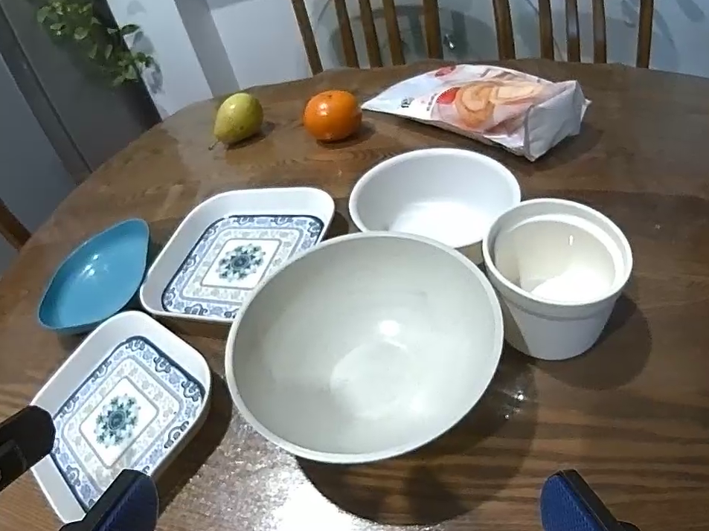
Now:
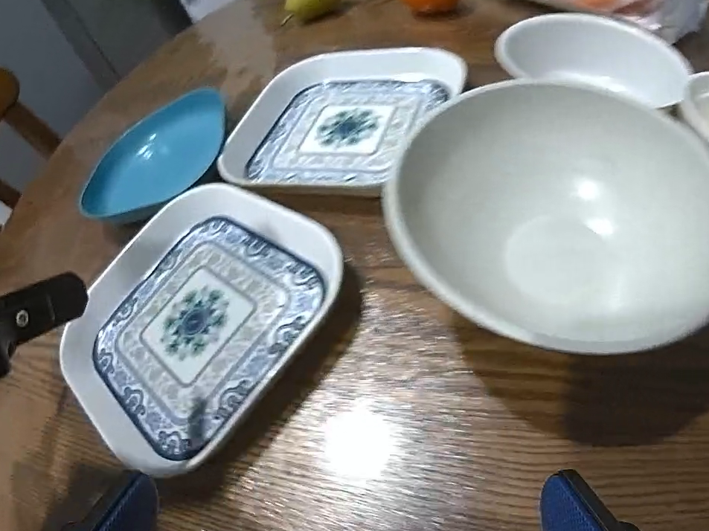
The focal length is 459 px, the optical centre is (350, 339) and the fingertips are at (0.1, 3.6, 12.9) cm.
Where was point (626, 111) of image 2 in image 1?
[435, 253]
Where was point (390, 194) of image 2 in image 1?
[228, 346]
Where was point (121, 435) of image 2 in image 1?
[63, 501]
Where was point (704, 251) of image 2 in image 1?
[475, 373]
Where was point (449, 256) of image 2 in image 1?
[281, 386]
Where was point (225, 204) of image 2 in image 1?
[142, 328]
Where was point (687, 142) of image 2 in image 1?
[477, 278]
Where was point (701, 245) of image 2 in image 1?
[475, 368]
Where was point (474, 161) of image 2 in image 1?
[308, 307]
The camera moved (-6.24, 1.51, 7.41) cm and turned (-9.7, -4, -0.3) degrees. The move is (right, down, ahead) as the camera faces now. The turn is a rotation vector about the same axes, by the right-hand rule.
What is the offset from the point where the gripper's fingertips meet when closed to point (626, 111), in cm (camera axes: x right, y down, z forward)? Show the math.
In image 1: (435, 253)
Lens distortion: too large to triangulate
Depth by eye ≈ 16.3 cm
Right of the camera ≈ 12.6 cm
Down from the camera ≈ -10.4 cm
Offset = (right, down, depth) − fingertips = (12.6, -10.4, 16.3) − (0.1, 3.6, 12.9) = (12.5, -14.0, 3.4) cm
Would the fingertips close on that exact spot? no
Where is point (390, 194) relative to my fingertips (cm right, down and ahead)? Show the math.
In image 1: (228, 346)
Lens distortion: small
Corrected for the turn = (228, 346) rotated by (9.7, 4, 0.3) degrees = (261, 268)
Disparity in x = 261 − 390 = -129 px
Pixels from centre = 261 − 350 = -89 px
Depth = (focal length × move right − pixels from centre × move ahead) ÷ disparity = (459 × (-6.24) − (-89) × 7.41) ÷ (-129) = (-2864.16 − (-659.49)) ÷ (-129) = -2204.67 ÷ (-129) = 17.1 cm
Right of the camera ≈ 1.5 cm
Down from the camera ≈ -5.6 cm
Offset = (right, down, depth) − fingertips = (1.5, -5.6, 17.1) − (0.1, 3.6, 12.9) = (1.4, -9.2, 4.2) cm
Would the fingertips close on that exact spot? no
